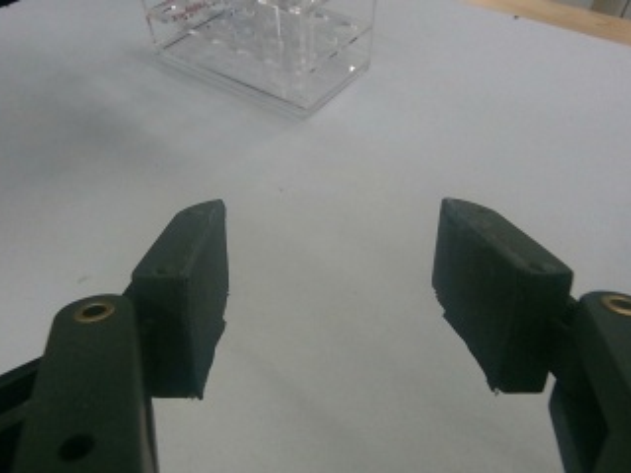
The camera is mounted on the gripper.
Can you tell how far the point at column 66, row 454 is from the camera? Roughly is fine. Tell me briefly. That's 2 in.
The point at column 351, row 52 vs the point at column 24, row 131: is the first one farther from the camera? Return a boolean. true
Could you check which is nearer to the camera, the point at column 42, row 308 or the point at column 387, row 414? Tell me briefly. The point at column 387, row 414 is closer.
Quick one: the point at column 568, row 223 or the point at column 618, row 67, which is farther out from the camera? Tell me briefly. That would be the point at column 618, row 67.
Could you tell me how far apart the point at column 568, row 223 and the point at column 618, row 67 really are? Roughly is fine. Tell me briefly. About 7 in apart.
